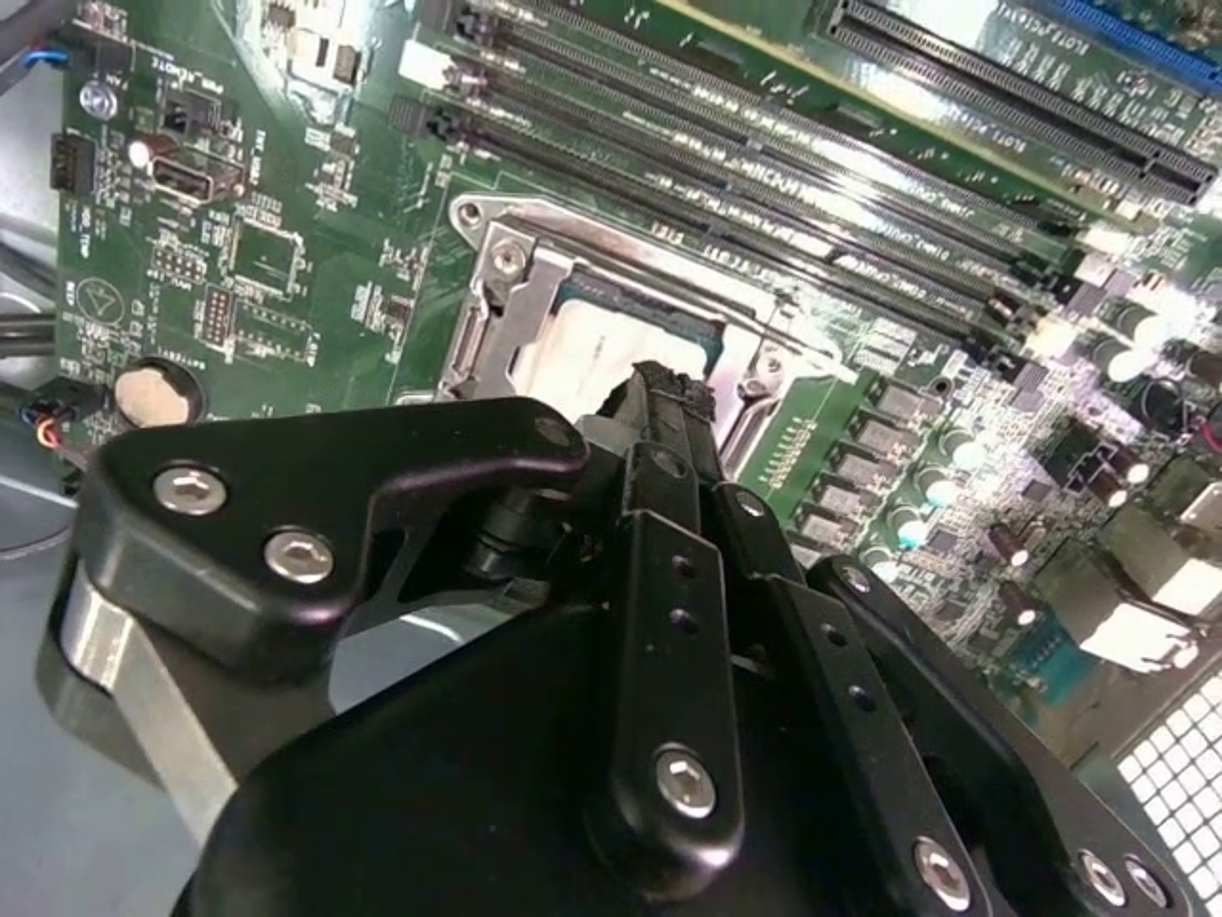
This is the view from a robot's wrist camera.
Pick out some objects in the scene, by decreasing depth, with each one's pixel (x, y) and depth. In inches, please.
cylindrical capacitor: [879, 560]; 8.4 in
cylindrical capacitor: [1020, 608]; 8.4 in
cylindrical capacitor: [907, 524]; 8.1 in
cylindrical capacitor: [1012, 551]; 8.0 in
cylindrical capacitor: [938, 488]; 7.8 in
cylindrical capacitor: [1104, 486]; 7.7 in
cylindrical capacitor: [961, 447]; 7.6 in
cylindrical capacitor: [1125, 463]; 7.5 in
cylindrical capacitor: [1205, 365]; 7.2 in
cylindrical capacitor: [1119, 363]; 7.1 in
green motherboard: [948, 289]; 7.0 in
cylindrical capacitor: [1148, 329]; 6.9 in
black memory slot: [678, 167]; 6.7 in
black memory slot: [495, 138]; 6.7 in
cylindrical capacitor: [142, 151]; 6.5 in
black expansion slot: [631, 90]; 6.4 in
black expansion slot: [1169, 172]; 6.2 in

